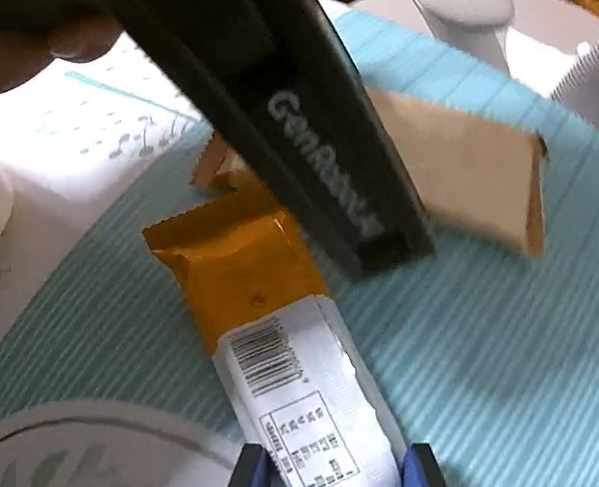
Camera-to-spot at (255, 384) range?
0.11 meters
Is the gap between the camera and the spot at (562, 318) smaller than 0.2 meters?
Yes
What's the distance from my viewpoint to the spot at (558, 339)?
0.13 meters
Is the spot at (66, 41) nearer to the camera than the spot at (109, 113), or the other way round?
The spot at (66, 41)
